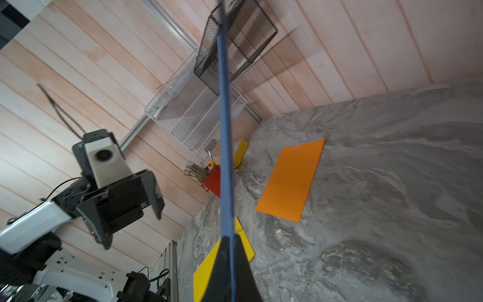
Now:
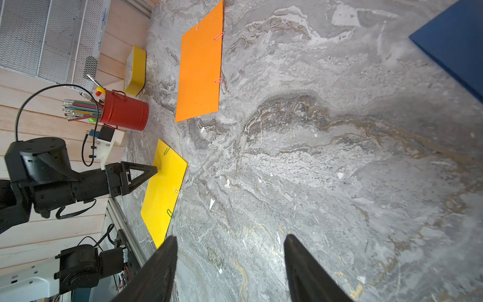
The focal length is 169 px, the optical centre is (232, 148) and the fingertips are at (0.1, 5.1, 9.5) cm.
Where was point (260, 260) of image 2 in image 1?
out of view
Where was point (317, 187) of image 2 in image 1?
out of view
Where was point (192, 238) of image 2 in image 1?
out of view
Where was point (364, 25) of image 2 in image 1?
[474, 225]
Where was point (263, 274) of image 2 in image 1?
out of view
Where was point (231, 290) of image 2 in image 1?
out of view
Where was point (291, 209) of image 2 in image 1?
out of view
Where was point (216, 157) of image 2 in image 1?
[285, 266]
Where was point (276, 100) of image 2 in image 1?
[363, 247]
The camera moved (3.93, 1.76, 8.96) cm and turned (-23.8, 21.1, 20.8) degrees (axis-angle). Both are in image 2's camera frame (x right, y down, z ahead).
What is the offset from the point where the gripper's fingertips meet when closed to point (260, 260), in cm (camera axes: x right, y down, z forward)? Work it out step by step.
Match in image 1: out of view, so can't triangulate
Depth by eye ≈ 22.2 cm
Right of the camera ≈ 3.8 cm
Down from the camera ≈ 13.7 cm
From the fingertips = (right, down, depth) − fingertips = (3.8, 13.7, 22.2) − (0.1, 5.1, 9.5) = (3.7, 8.6, 12.7) cm
Would the fingertips close on that exact spot? no
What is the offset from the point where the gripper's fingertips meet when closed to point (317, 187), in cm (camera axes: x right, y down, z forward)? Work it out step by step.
Match in image 1: out of view, so can't triangulate
Depth by eye ≈ 18.6 cm
Right of the camera ≈ 9.5 cm
Down from the camera ≈ 4.0 cm
From the fingertips = (right, down, depth) − fingertips = (9.5, 4.0, 18.6) − (0.1, 5.1, 9.5) = (9.4, -1.1, 9.1) cm
Would the fingertips close on that exact spot? no
